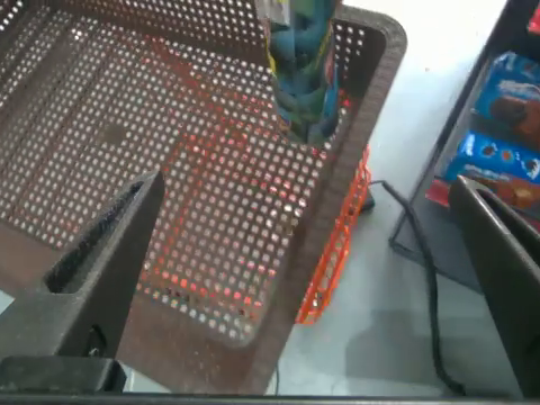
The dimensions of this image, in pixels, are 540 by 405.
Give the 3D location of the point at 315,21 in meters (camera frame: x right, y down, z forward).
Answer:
(0.027, -0.105, 0.217)

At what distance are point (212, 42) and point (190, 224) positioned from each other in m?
0.217

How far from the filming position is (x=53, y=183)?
421mm

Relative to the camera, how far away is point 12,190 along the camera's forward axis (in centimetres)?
42.6

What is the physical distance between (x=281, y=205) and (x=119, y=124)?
0.216 meters

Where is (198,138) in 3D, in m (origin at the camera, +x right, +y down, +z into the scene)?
(-0.078, -0.070, 0.411)

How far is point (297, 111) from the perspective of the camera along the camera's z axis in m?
0.309

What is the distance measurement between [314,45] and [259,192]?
0.577ft

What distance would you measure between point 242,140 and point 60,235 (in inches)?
8.69

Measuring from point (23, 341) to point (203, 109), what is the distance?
0.376 m

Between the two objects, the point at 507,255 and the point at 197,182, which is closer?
the point at 507,255

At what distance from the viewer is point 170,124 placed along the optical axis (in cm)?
42.2

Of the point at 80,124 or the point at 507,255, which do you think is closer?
the point at 507,255

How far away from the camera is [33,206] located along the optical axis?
41.6 centimetres

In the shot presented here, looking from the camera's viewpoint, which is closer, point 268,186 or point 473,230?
point 473,230

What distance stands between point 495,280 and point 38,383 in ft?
0.355

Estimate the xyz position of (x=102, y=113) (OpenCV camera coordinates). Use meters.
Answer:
(-0.196, -0.105, 0.441)

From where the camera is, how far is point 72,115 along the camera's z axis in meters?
0.446

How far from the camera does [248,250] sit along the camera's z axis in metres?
0.366

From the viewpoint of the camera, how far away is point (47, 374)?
6.3cm

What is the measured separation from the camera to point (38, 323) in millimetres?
72
